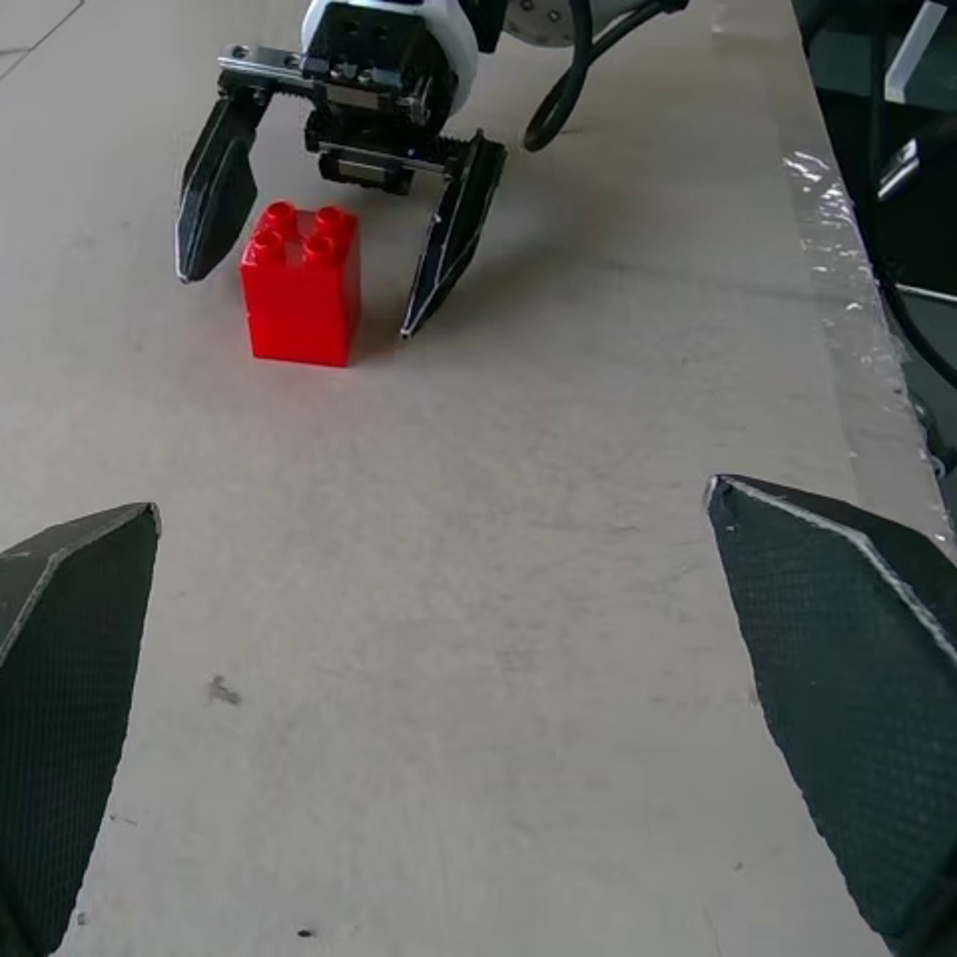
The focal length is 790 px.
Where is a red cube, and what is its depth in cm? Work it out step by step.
Pixel: (302, 286)
Edges: (300, 210), (300, 361)
Span in the image = 361 − 210 = 151 px
Physical span ≈ 4.8 cm
Distance from the camera = focal length × physical span / span in the image = 790 × 4.8 / 151 = 25.1 cm
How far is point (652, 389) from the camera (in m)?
0.243
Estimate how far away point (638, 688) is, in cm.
18.1
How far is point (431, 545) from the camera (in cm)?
21.0
